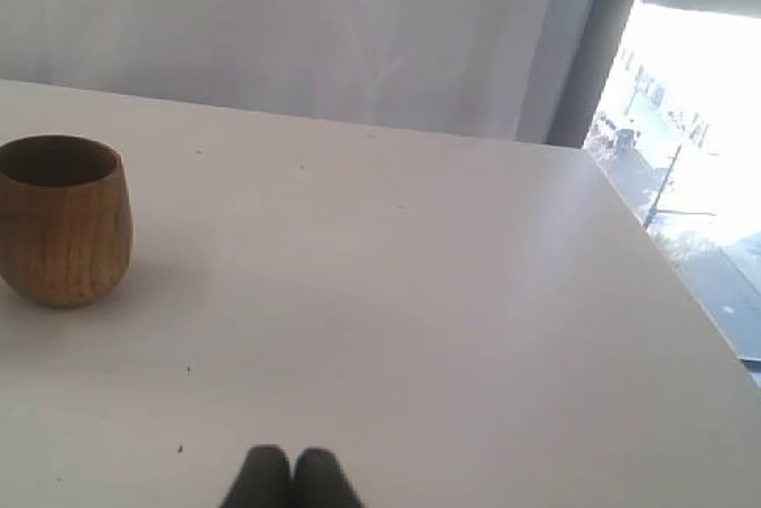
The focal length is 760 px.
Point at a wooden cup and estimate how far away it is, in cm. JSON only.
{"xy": [59, 222], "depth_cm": 41.6}
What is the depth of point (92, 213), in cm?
42.5
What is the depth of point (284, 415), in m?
0.398
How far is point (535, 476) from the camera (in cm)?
38.3
